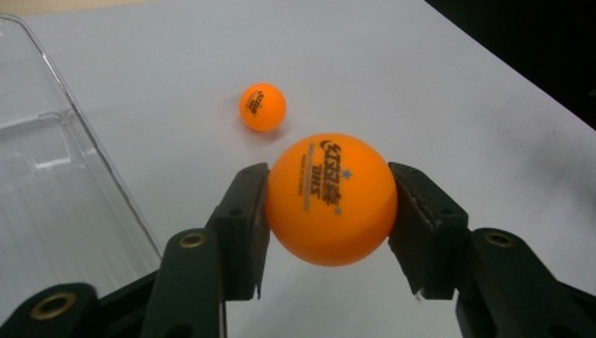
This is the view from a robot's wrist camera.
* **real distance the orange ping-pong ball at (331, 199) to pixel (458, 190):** 28.0 centimeters
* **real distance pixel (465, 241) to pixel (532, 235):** 30.3 centimeters
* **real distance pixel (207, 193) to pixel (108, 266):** 7.6 centimeters
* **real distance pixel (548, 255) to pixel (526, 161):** 12.1 centimeters
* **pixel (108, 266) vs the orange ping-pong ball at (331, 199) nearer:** The orange ping-pong ball at (331, 199)
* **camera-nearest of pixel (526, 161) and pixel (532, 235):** Pixel (532, 235)
